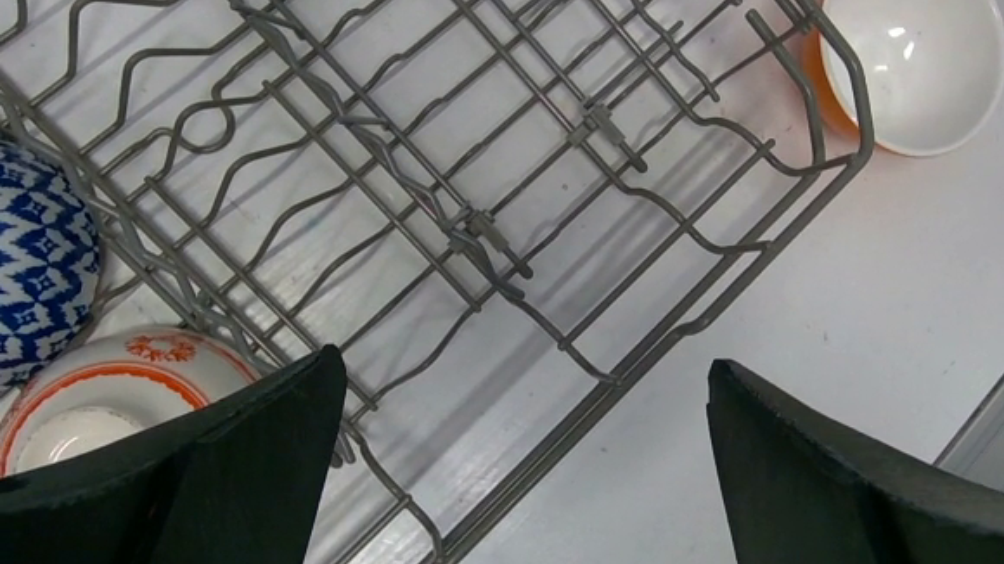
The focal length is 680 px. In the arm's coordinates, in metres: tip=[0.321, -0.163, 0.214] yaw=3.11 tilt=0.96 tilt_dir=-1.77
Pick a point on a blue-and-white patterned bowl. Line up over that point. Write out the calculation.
Blue-and-white patterned bowl: at (47, 227)
Going straight down, the gripper lands at: (449, 349)
Offset right in the image ~ -0.166 m
Offset up in the image ~ 0.049 m
Image right, in the arm's axes = (cos(yaw), sin(yaw)) = (cos(3.11), sin(3.11)) = (-1.000, 0.032)
Image up, in the arm's axes = (-sin(yaw), cos(yaw)) = (-0.032, -1.000)
Move = offset right * image right + offset up * image up = -0.166 * (-1.000, 0.032) + 0.049 * (-0.032, -1.000) = (0.164, -0.054) m
Goal = tip + move = (0.321, -0.163) + (0.164, -0.054) = (0.485, -0.217) m
Length of the move = sqrt(0.164**2 + (-0.054)**2) = 0.173 m
Already lined up (within 0.02 m)? 0.173 >= 0.02, so no
